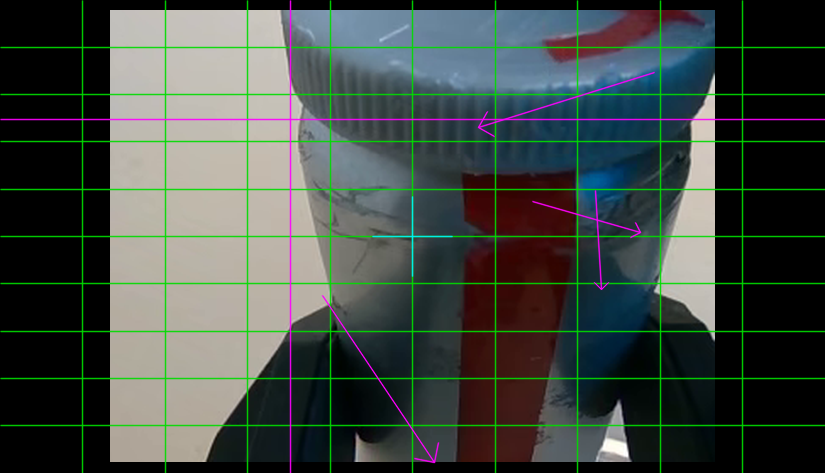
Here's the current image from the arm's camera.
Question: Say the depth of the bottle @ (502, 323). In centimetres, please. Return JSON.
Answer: {"result_cm": 7.8}

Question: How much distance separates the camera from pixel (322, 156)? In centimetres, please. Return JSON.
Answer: {"result_cm": 7.7}

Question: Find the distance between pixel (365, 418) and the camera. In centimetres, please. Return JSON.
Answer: {"result_cm": 10.4}

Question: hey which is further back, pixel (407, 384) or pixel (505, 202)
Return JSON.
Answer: {"result": "pixel (407, 384)"}

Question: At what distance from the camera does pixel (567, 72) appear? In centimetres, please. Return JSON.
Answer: {"result_cm": 6.3}

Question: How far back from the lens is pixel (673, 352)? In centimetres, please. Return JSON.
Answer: {"result_cm": 8.8}

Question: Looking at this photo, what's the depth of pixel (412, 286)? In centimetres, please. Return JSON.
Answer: {"result_cm": 7.7}

